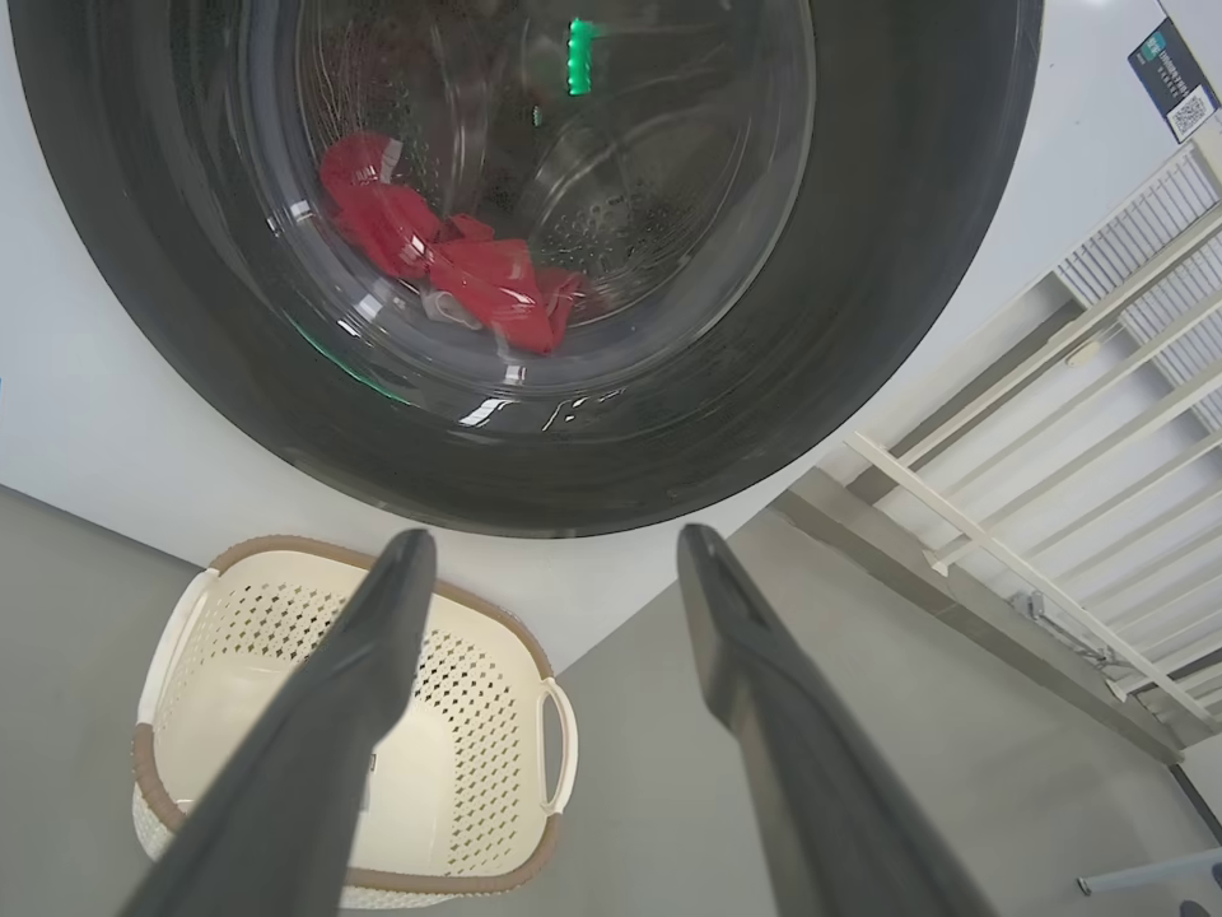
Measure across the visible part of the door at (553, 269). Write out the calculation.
Physical size ≈ 47.9 cm
Edge pixels: (99, 269), (965, 269)
Size in pixels = 965 − 99 = 866 px
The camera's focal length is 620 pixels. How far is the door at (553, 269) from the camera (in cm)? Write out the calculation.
Depth = focal length × physical size ÷ size in pixels = 620 × 47.9 ÷ 866 = 34.3 cm
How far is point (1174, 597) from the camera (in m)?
1.48
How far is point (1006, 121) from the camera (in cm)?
28.3
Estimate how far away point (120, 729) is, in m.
0.45
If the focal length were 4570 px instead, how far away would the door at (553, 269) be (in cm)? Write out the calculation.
Depth = focal length × physical size ÷ size in pixels = 4570 × 47.9 ÷ 866 = 252.8 cm
